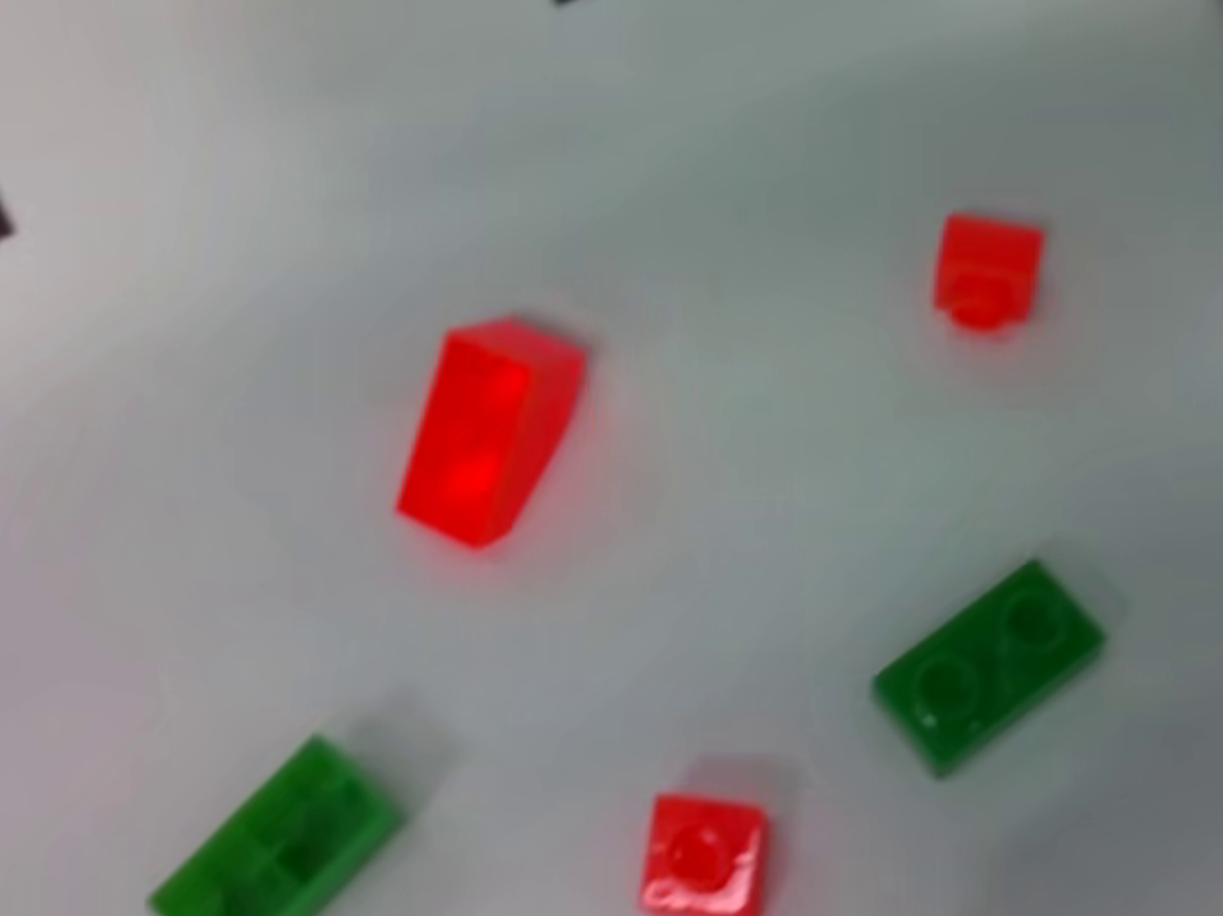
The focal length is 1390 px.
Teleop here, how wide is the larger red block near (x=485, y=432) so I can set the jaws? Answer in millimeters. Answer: 23 mm.
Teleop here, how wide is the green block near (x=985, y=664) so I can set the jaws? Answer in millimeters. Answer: 17 mm.
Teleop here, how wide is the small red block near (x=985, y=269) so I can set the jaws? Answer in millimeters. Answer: 16 mm.
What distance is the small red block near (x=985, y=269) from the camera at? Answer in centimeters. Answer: 21.9 cm.
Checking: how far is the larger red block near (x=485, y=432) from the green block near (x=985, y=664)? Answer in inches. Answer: 3.2 in.
